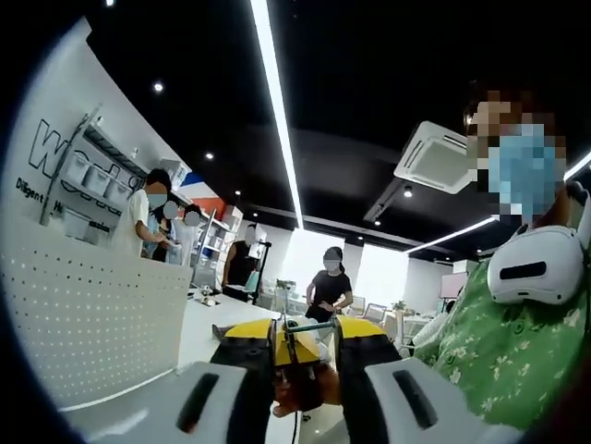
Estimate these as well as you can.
(1) By what amount is the point at (391, 251) deeper than the point at (232, 152)? I need it in m.
Solution: 2.92 m
(2) In terms of distance from the camera, by what margin does the point at (453, 243) exceed the point at (366, 185)? I need it in m.
Solution: 1.10 m
(3) Estimate how far the point at (253, 287) lies from the point at (232, 152) in the physical scene. I need it in m.
Solution: 2.38 m
(4) Tell me the distance between the point at (366, 185) and the point at (358, 277). I need it in m.
Solution: 3.45 m
(5) When you look at this photo, can you tell me which of the two, the point at (176, 182) or the point at (358, 277), is positioned farther away from the camera that took it?
Solution: the point at (358, 277)
(6) At what distance from the camera does the point at (253, 287) appear? I need it in m.
Solution: 2.16 m
